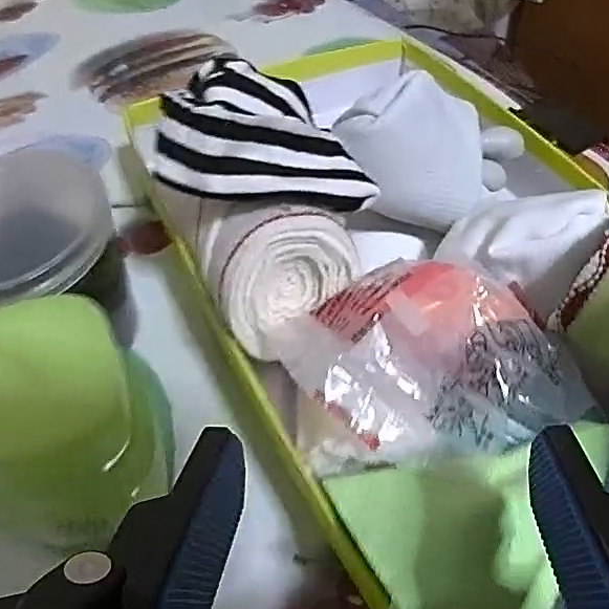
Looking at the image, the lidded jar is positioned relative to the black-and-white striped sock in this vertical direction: down.
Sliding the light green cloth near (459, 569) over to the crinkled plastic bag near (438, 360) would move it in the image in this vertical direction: up.
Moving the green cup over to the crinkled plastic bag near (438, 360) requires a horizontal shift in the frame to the right.
